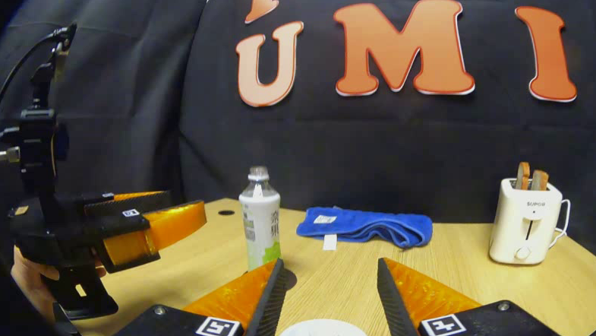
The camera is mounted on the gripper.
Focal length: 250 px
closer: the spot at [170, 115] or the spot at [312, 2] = The spot at [312, 2]
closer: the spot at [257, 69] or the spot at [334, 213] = The spot at [334, 213]
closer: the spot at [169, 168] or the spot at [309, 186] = The spot at [309, 186]
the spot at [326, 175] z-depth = 68.0 cm
